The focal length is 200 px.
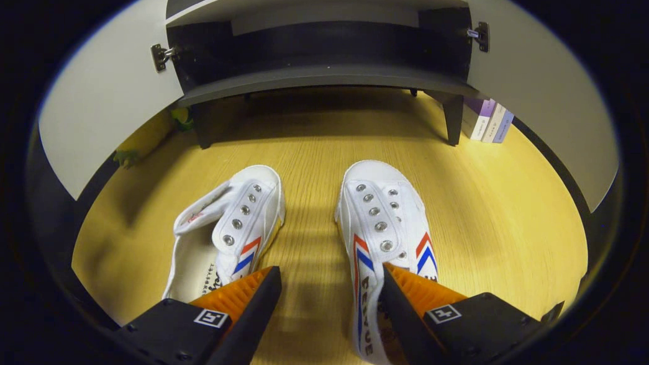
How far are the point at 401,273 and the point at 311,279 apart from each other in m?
0.093

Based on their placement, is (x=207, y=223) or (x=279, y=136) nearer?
(x=207, y=223)

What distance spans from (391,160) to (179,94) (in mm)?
377

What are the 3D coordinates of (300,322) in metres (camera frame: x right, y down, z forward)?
(-0.022, 0.147, 0.138)

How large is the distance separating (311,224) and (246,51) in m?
0.537

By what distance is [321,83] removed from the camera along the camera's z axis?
225mm

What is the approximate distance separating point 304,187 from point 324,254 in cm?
10.4

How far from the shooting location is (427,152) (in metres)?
0.288

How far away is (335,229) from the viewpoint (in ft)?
0.683

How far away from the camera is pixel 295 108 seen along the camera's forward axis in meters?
0.427

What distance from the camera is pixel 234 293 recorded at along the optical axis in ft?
0.317

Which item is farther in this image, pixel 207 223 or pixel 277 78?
pixel 277 78

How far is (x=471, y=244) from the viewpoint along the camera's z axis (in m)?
0.169

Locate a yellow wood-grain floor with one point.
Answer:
[502,215]

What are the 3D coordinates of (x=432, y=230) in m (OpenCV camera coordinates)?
(0.122, 0.061, 0.192)

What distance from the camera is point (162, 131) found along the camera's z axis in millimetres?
366

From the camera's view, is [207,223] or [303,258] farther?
[303,258]

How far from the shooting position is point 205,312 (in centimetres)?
6.3
